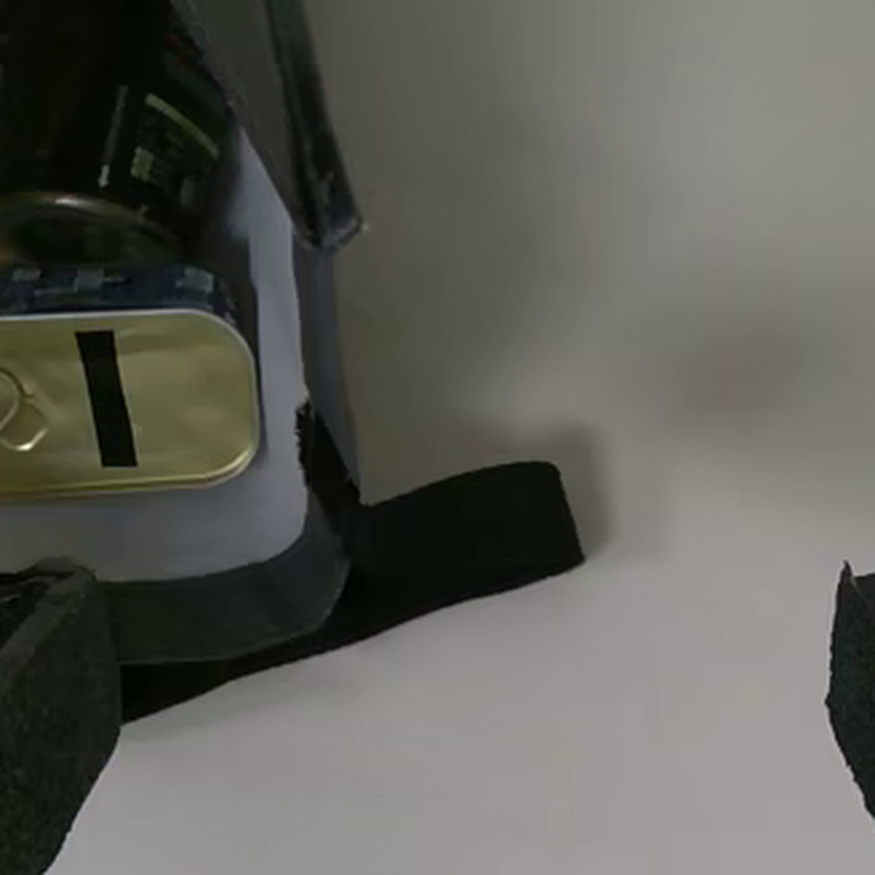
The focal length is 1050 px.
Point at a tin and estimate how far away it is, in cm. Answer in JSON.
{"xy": [28, 380], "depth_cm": 28.5}
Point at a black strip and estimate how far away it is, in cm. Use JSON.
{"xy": [110, 420], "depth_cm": 29.6}
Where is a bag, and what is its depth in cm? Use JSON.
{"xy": [260, 572], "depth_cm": 30.5}
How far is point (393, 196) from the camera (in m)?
0.350
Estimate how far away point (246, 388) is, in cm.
30.0
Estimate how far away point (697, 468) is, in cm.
28.5
